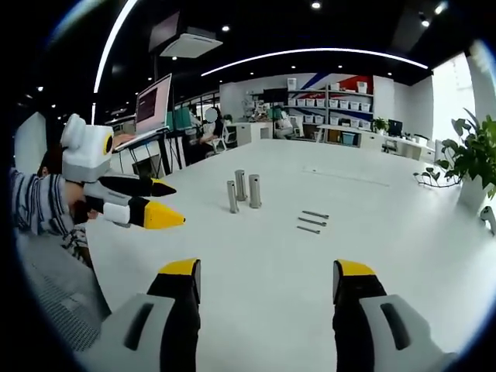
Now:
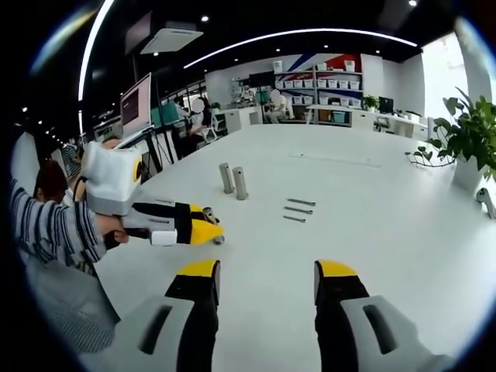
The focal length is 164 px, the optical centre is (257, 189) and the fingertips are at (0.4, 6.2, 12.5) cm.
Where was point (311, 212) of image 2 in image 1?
[325, 224]
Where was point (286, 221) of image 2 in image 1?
[300, 232]
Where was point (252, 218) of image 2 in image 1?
[265, 227]
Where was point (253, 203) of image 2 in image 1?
[267, 212]
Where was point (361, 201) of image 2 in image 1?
[372, 216]
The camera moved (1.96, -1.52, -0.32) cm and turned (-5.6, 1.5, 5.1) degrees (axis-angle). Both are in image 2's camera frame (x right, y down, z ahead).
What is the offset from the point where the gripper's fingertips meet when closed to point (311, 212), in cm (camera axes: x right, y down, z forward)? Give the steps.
Match in image 1: (325, 224)
Lens distortion: too large to triangulate
Estimated depth ~ 27.2 cm
Right of the camera ~ 9.4 cm
Down from the camera ~ 4.0 cm
Offset = (right, down, depth) - fingertips = (9.4, 4.0, 27.2) - (0.4, 6.2, 12.5) = (9.0, -2.2, 14.7) cm
Between the fingers? no
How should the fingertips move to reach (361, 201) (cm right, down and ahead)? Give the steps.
Match in image 1: (372, 216)
Lens distortion: too large to triangulate
Estimated depth ~ 28.0 cm
Right of the camera ~ 20.8 cm
Down from the camera ~ 2.3 cm
Offset = (right, down, depth) - fingertips = (20.8, 2.3, 28.0) - (0.4, 6.2, 12.5) = (20.4, -3.9, 15.5) cm
Between the fingers? no
